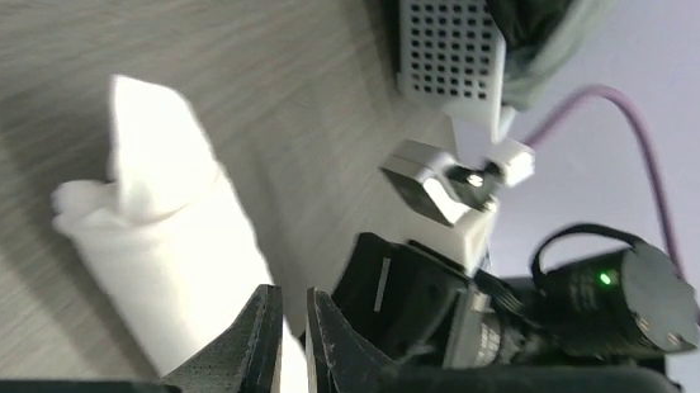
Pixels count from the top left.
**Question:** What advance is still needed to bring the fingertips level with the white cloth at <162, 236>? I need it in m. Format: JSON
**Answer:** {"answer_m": 0.048}

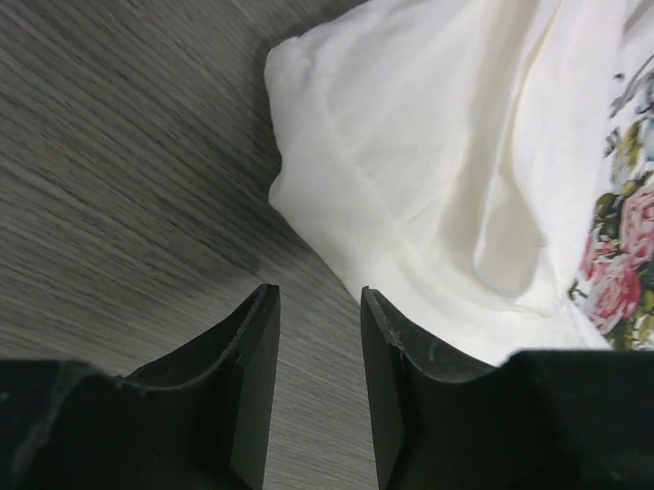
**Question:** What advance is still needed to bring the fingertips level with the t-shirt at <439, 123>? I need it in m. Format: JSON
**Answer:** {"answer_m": 0.072}

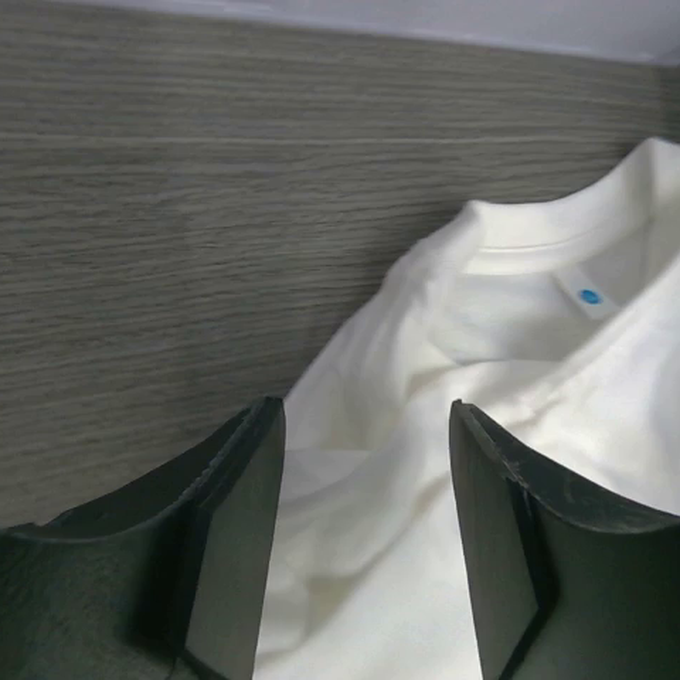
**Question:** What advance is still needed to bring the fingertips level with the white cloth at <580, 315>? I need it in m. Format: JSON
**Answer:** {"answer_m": 0.070}

